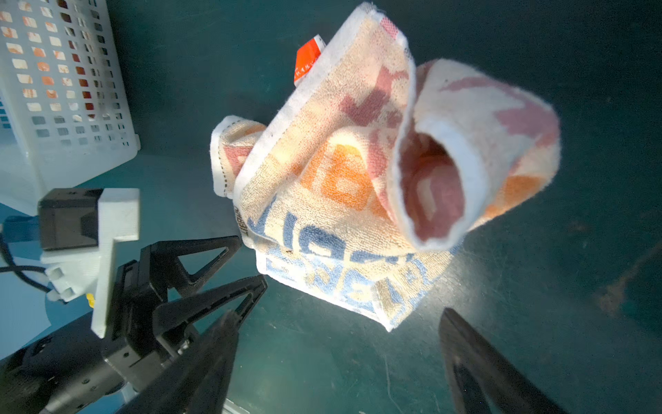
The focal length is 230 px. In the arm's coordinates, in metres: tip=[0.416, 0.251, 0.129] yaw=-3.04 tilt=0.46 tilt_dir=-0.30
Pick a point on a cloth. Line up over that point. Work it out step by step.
Cloth: at (348, 187)
Going straight down, the gripper lands at: (365, 259)
Offset right in the image ≈ -0.016 m
Offset up in the image ≈ 0.037 m
Image right, in the arm's axes = (cos(yaw), sin(yaw)) = (cos(-3.04), sin(-3.04)) = (-0.995, -0.101)
Image up, in the arm's axes = (-sin(yaw), cos(yaw)) = (0.101, -0.995)
Move = offset right × image right + offset up × image up = -0.016 × (-0.995, -0.101) + 0.037 × (0.101, -0.995) = (0.020, -0.035) m
Goal = tip + move = (0.416, 0.251) + (0.020, -0.035) = (0.436, 0.216) m
Distance to move = √(0.020² + (-0.035)²) = 0.040 m
Lined up before the move (within 0.02 m)? 0.040 ≥ 0.02, so no
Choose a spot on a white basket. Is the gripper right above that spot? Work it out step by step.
White basket: at (67, 135)
Going straight down, the gripper lands at: (365, 259)
Offset right in the image ≈ -0.291 m
Offset up in the image ≈ 0.062 m
Image right, in the arm's axes = (cos(yaw), sin(yaw)) = (cos(-3.04), sin(-3.04)) = (-0.995, -0.101)
Image up, in the arm's axes = (-sin(yaw), cos(yaw)) = (0.101, -0.995)
Move = offset right × image right + offset up × image up = -0.291 × (-0.995, -0.101) + 0.062 × (0.101, -0.995) = (0.296, -0.032) m
Goal = tip + move = (0.416, 0.251) + (0.296, -0.032) = (0.712, 0.219) m
Distance to move = √(0.296² + (-0.032)²) = 0.298 m
Lined up (within 0.02 m)? 0.298 ≥ 0.02, so no
